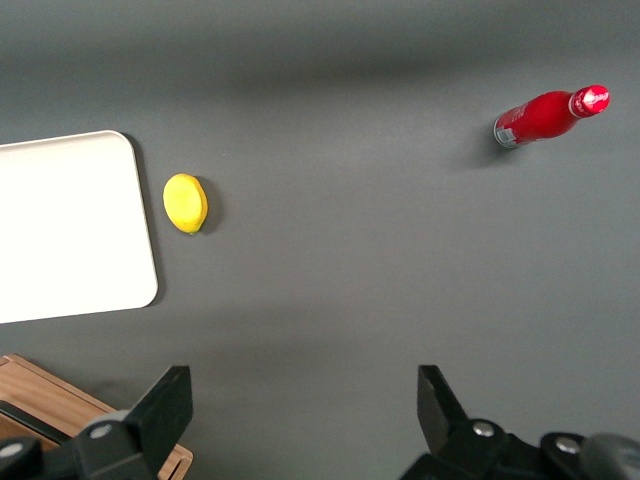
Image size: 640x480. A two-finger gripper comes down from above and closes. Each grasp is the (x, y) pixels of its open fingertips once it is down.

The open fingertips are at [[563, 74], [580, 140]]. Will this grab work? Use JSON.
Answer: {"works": true}

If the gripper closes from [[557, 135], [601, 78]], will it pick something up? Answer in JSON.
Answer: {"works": true}

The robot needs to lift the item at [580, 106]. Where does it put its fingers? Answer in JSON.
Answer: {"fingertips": [[563, 85], [576, 131]]}

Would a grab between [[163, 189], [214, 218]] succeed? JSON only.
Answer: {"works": true}

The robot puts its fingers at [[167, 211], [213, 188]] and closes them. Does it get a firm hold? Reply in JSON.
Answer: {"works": true}

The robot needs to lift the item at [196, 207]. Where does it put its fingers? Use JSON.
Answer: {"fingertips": [[184, 172], [200, 232]]}

